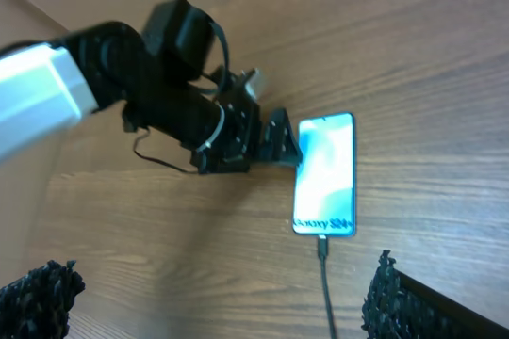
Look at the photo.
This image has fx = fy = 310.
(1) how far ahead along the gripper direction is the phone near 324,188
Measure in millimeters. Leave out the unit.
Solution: 266
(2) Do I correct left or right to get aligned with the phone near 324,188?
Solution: right
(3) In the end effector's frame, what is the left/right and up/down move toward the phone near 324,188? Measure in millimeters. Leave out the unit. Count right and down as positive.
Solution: 123, 111
